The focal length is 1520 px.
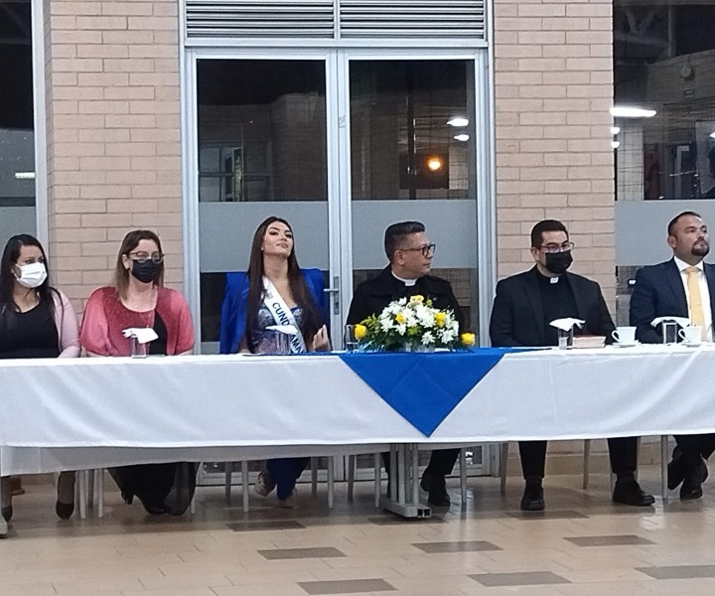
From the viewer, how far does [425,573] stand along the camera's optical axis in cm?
612

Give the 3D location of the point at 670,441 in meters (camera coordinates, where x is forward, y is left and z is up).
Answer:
(9.27, -1.90, -0.87)

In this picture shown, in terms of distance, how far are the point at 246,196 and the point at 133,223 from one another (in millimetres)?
711

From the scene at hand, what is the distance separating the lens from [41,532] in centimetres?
731

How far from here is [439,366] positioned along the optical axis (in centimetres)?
720

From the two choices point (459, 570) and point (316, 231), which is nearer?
point (459, 570)

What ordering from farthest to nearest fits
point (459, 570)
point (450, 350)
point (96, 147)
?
point (96, 147)
point (450, 350)
point (459, 570)

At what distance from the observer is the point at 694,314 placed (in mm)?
8406

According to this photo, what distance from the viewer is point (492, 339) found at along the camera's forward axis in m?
8.23

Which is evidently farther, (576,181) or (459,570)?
(576,181)

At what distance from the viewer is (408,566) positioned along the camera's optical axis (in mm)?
6277

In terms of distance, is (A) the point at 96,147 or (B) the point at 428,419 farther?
(A) the point at 96,147

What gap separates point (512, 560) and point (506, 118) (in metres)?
3.41

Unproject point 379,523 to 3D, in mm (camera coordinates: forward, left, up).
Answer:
(7406, -109, -1097)

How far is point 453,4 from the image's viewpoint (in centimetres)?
909

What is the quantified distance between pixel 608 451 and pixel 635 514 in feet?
4.00

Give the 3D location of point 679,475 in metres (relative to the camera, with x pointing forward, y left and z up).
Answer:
(8.30, -1.76, -0.97)

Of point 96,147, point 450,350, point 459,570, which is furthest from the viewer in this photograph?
point 96,147

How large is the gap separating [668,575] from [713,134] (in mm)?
4314

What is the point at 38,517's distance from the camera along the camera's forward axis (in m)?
7.82

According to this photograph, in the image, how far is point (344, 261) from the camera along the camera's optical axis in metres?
9.04

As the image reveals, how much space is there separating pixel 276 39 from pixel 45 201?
1.66 m

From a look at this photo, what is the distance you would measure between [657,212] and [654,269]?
1112 millimetres
